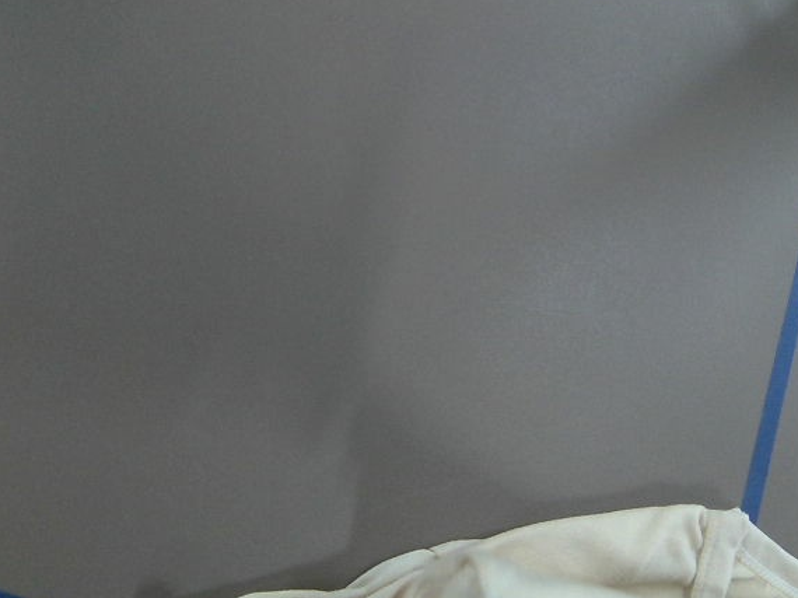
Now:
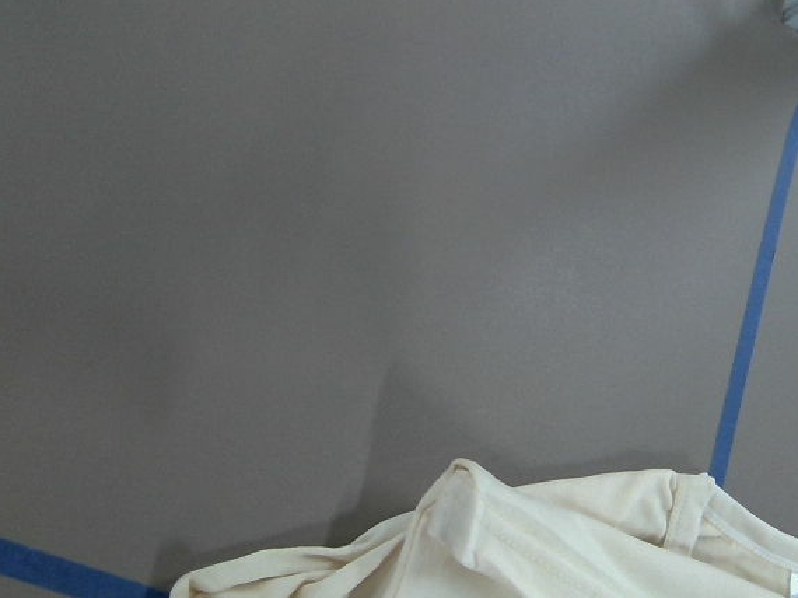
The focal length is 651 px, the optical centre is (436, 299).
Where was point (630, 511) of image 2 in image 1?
[656, 551]
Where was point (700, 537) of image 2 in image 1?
[733, 579]
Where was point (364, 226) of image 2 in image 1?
[367, 237]
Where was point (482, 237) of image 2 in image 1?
[495, 249]
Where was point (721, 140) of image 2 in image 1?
[756, 145]
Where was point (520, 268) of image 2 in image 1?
[536, 283]
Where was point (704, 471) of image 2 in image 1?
[737, 505]
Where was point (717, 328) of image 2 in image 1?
[751, 349]
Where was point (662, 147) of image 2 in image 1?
[693, 153]
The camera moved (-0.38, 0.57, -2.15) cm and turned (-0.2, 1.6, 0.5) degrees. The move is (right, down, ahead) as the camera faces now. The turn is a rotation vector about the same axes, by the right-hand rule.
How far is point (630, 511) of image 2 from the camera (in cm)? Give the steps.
In image 1: (656, 551)
Lens distortion: small
Without the rotation = (656, 551) rotated by (0.2, -1.6, -0.5) degrees = (638, 544)
Parallax in y = 544 − 511 = 33 px
Pixels from centre = 544 − 299 = 245 px
Depth = (focal length × move down − pixels from centre × move ahead) / parallax = (651 × 0.57 − 245 × (-2.15)) / 33 = (371.07 − (-526.75)) / 33 = 897.82 / 33 = 27.2 cm
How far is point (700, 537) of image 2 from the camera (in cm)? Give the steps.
In image 1: (733, 579)
Lens distortion: small
Without the rotation = (733, 579) rotated by (0.2, -1.6, -0.5) degrees = (713, 570)
Parallax in y = 570 − 537 = 33 px
Pixels from centre = 570 − 299 = 271 px
Depth = (focal length × move down − pixels from centre × move ahead) / parallax = (651 × 0.57 − 271 × (-2.15)) / 33 = (371.07 − (-582.65)) / 33 = 953.72 / 33 = 28.9 cm
